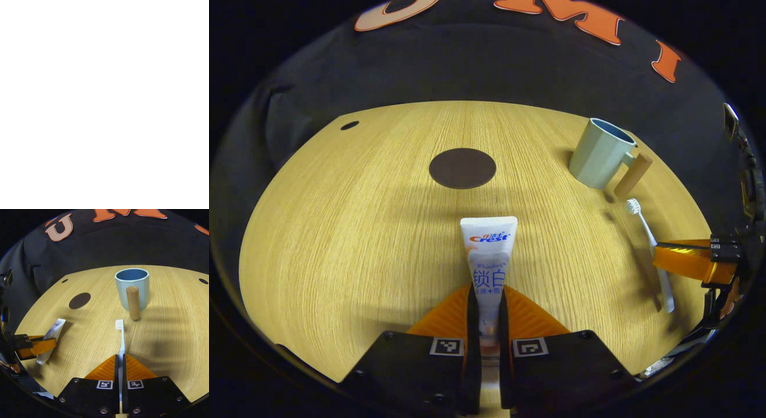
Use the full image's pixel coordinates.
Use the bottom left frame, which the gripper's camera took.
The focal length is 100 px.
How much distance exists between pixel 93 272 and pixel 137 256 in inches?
10.41

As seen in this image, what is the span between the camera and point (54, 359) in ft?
0.624

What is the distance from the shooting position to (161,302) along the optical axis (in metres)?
0.210

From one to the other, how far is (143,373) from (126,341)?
9.9cm

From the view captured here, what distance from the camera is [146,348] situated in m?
0.150

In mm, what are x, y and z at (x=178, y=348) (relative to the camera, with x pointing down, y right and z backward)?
(76, 138, -123)

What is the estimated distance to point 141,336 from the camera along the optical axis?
0.169 meters

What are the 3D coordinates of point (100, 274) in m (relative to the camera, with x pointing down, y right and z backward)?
(-0.222, -0.026, -0.435)

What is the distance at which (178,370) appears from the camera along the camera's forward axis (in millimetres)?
94

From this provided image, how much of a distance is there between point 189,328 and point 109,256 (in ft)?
1.694

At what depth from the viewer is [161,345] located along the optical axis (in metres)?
0.142

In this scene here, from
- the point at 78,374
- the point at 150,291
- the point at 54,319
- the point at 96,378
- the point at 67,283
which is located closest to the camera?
the point at 96,378

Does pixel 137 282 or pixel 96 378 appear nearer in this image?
pixel 96 378

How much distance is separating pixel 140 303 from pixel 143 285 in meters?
0.050

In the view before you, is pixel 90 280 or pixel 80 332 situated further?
pixel 90 280

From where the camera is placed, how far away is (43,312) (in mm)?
368

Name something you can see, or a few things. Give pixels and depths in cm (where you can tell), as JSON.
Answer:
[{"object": "toothbrush", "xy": [122, 343]}, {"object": "coaster", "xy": [80, 300], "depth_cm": 32.2}, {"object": "cup", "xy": [133, 290], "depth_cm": 13.4}]

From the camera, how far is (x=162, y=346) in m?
0.140
